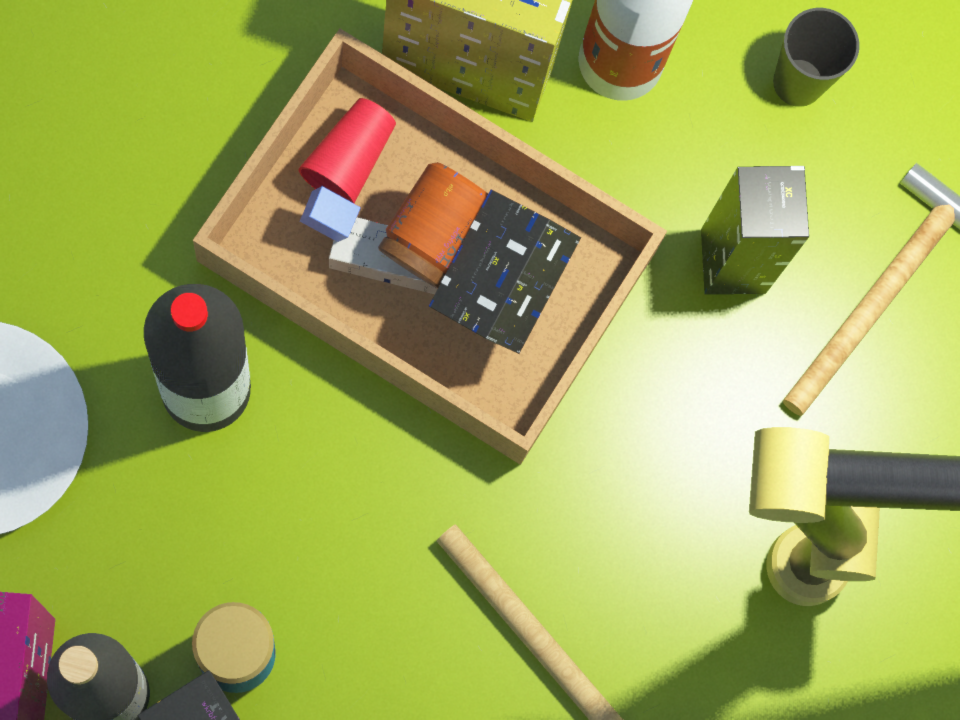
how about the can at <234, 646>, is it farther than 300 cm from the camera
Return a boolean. False
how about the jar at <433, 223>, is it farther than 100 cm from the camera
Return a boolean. True
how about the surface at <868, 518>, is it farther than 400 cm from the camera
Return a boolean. False
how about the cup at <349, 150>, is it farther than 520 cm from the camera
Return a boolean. False
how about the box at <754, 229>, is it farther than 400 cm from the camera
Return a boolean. False
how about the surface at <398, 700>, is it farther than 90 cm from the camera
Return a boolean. True
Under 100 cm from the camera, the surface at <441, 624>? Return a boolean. False
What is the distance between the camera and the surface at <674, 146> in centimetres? Measured from the camera, the surface at <674, 146> is 232 cm away.
